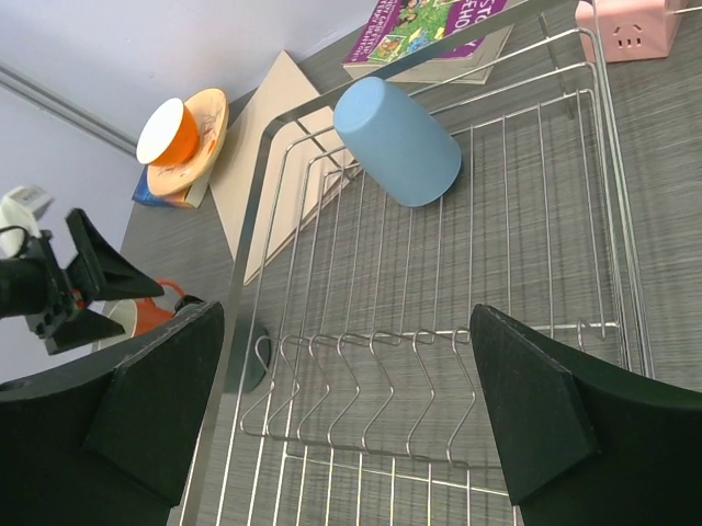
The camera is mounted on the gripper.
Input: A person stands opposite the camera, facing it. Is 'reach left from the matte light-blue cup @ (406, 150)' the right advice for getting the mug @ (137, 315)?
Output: no
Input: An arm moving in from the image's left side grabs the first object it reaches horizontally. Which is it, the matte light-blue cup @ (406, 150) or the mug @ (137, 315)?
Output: the mug
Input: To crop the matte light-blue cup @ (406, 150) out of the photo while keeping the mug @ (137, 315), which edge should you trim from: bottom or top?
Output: top
